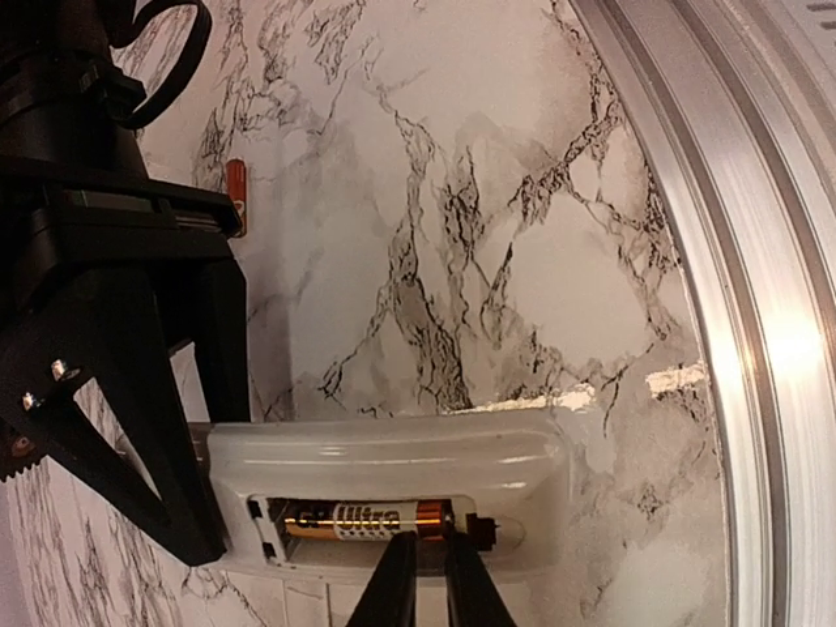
Question: What is the fingertip distance to the coppery battery near (x=346, y=521) in millimetres? Leave out the unit.
Answer: 21

